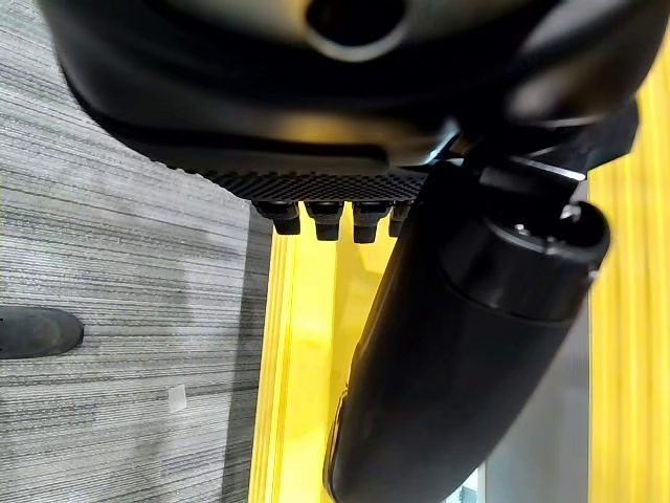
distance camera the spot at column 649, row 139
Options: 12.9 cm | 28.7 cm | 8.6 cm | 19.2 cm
19.2 cm
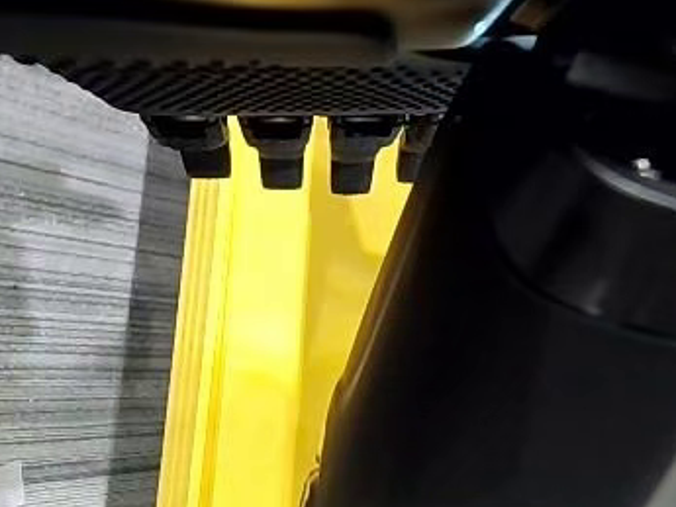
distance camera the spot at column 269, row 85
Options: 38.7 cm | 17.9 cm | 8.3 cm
8.3 cm
